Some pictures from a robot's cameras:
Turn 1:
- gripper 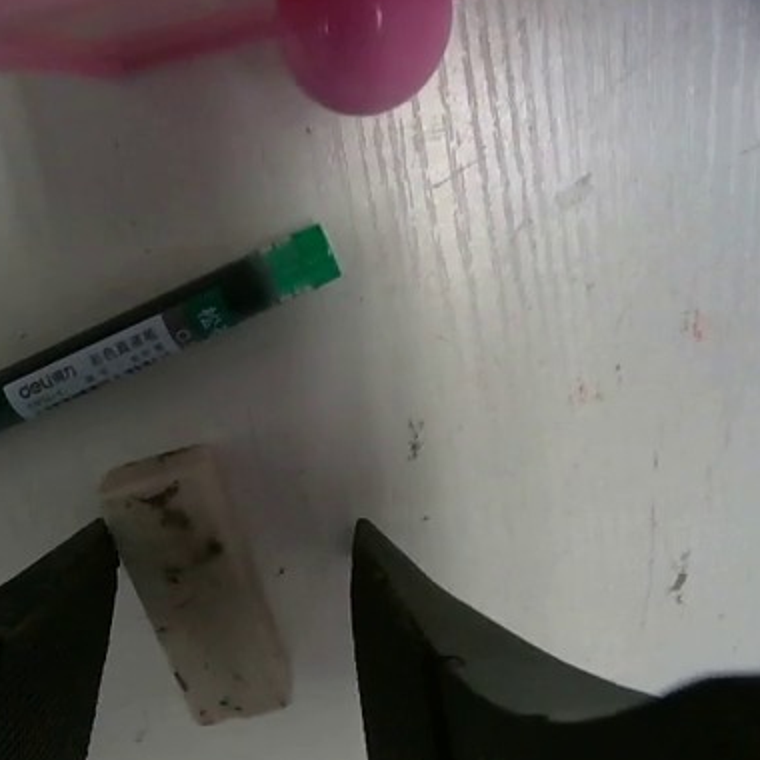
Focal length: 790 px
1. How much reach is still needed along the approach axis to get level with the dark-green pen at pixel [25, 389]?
0.8 cm
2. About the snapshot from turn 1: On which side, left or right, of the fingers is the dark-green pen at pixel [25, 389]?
left
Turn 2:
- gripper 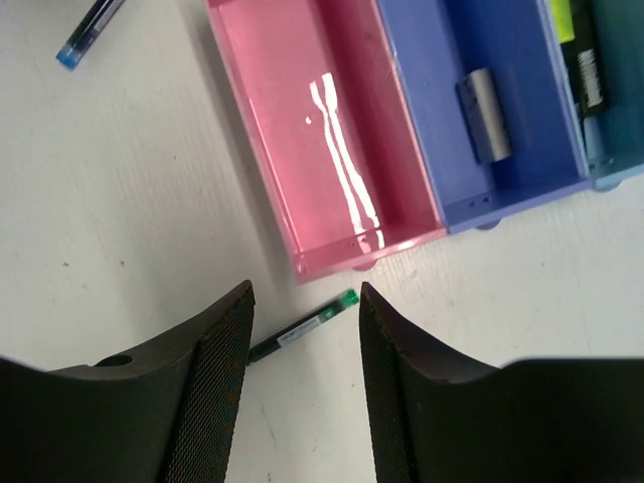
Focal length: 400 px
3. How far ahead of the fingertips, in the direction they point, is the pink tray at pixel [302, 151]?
12.1 cm
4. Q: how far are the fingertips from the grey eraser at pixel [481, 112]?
16.3 cm
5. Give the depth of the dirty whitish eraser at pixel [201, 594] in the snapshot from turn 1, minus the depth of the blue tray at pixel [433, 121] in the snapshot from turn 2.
-10.8 cm
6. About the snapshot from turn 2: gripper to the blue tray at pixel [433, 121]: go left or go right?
right
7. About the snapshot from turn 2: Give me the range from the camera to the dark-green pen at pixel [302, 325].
25.2 cm
